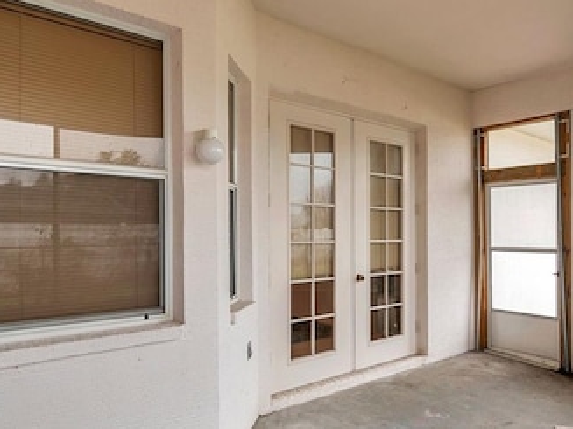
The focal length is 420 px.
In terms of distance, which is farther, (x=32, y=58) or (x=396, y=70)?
(x=396, y=70)

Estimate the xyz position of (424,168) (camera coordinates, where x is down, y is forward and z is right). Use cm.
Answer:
(-46, 414, 145)

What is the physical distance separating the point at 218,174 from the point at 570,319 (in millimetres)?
3515

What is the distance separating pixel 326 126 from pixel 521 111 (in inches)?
84.1

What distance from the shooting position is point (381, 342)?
3.90 m

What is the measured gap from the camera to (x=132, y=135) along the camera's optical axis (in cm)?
233

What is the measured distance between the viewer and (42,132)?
2.13 m

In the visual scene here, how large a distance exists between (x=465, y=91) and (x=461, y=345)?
9.31 ft

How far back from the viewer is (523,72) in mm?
3901

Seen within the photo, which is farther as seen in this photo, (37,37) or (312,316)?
(312,316)

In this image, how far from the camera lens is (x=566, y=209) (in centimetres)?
363

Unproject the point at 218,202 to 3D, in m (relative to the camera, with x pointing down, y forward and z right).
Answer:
(-0.06, 2.41, -0.34)

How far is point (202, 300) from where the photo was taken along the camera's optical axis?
2.32m

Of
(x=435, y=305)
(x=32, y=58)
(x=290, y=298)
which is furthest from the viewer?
(x=435, y=305)

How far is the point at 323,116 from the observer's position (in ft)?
11.9

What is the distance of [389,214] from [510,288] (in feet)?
5.41

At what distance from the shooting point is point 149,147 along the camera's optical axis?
2.37 meters

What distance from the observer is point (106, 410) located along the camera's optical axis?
209cm

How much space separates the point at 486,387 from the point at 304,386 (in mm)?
1569

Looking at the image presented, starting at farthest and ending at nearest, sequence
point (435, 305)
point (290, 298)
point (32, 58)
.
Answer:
point (435, 305) → point (290, 298) → point (32, 58)

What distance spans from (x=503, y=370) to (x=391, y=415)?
1.56 metres

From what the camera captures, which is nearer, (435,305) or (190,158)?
(190,158)

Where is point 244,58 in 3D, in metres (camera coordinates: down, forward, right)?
(-1.04, 2.94, -0.24)
